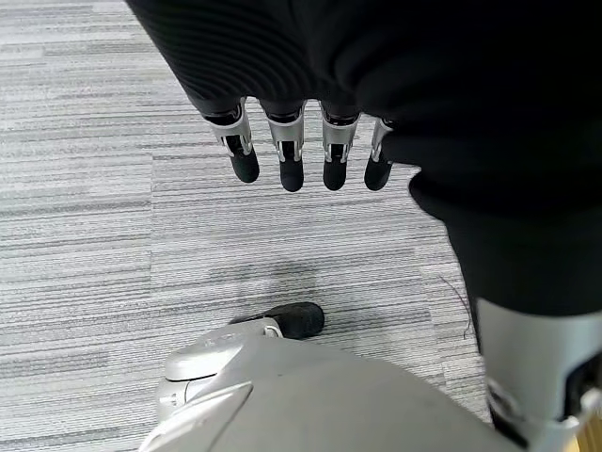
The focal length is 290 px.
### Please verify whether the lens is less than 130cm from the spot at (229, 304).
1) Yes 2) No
1) Yes

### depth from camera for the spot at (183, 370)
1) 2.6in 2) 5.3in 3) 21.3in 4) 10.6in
4) 10.6in

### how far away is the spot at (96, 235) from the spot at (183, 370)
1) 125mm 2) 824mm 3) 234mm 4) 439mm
4) 439mm

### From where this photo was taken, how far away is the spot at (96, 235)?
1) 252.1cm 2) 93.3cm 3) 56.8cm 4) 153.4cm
3) 56.8cm

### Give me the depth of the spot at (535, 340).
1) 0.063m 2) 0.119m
1) 0.063m

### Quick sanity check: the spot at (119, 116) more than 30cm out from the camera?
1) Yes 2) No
1) Yes

